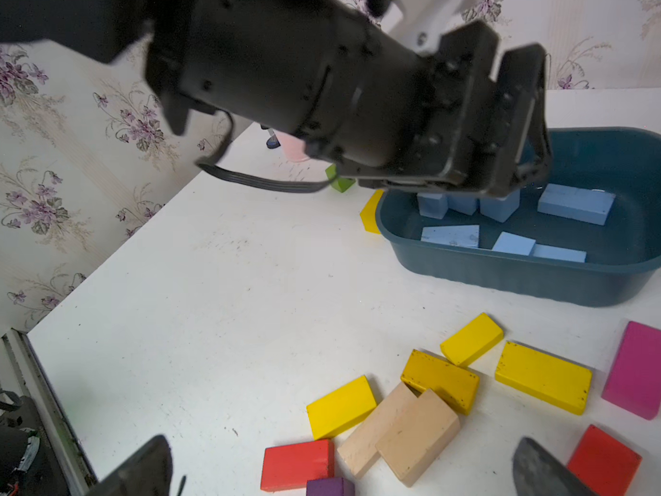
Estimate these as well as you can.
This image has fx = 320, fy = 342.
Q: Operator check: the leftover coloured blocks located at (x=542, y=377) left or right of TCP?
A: right
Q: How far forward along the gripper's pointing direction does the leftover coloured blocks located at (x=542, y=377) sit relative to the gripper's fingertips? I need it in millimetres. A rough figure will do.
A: 127
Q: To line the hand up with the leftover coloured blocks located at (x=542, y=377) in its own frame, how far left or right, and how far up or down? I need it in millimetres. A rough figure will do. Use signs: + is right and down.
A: [150, 91]
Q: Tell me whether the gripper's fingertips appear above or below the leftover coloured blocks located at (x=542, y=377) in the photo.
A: below
